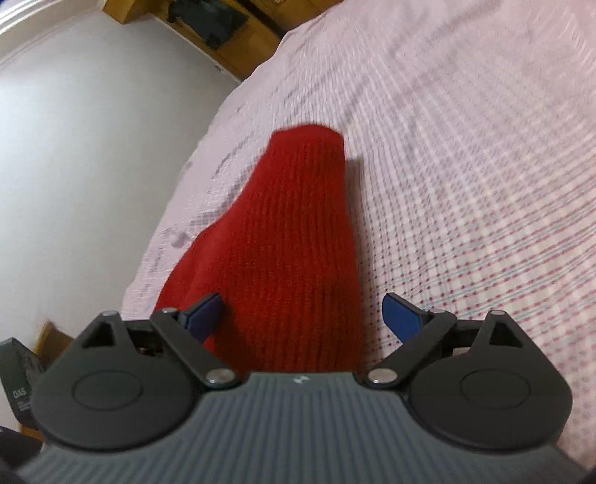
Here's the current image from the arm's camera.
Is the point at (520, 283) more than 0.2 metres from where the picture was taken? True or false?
False.
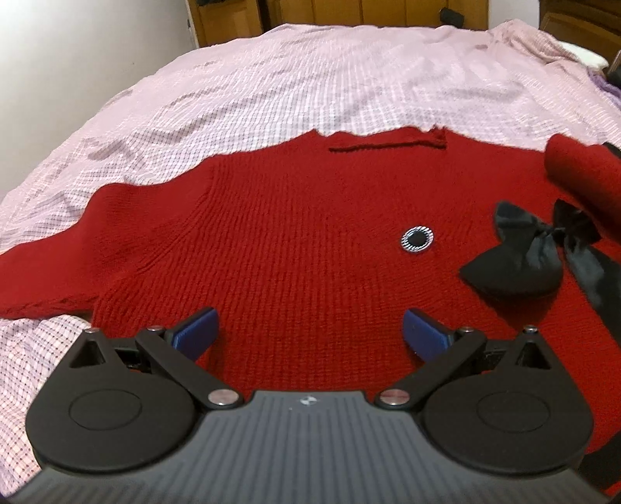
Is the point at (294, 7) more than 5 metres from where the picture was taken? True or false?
False.
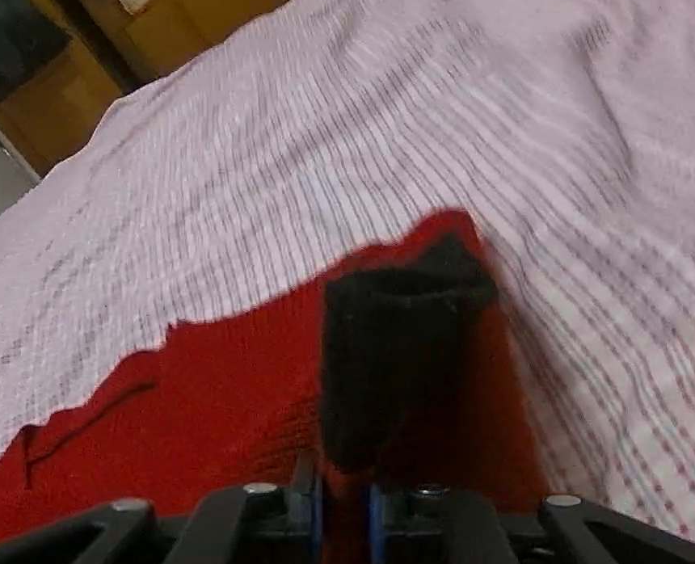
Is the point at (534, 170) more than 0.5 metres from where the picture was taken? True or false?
False.
